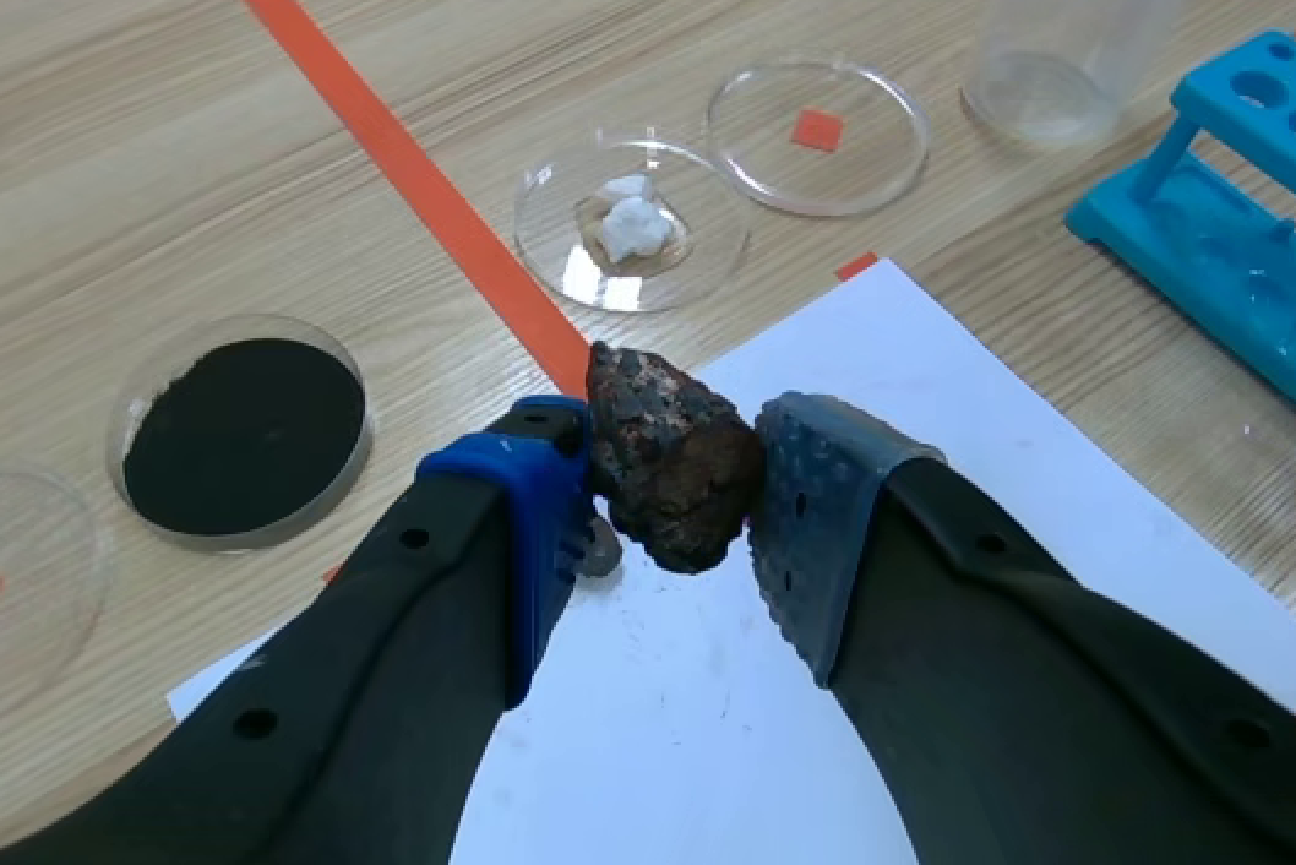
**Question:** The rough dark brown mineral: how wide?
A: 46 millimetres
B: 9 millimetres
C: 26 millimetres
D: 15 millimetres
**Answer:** C

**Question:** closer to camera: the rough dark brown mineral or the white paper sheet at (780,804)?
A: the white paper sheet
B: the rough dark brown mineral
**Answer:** B

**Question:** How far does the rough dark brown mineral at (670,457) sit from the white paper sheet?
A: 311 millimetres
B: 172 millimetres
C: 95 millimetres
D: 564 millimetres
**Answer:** B

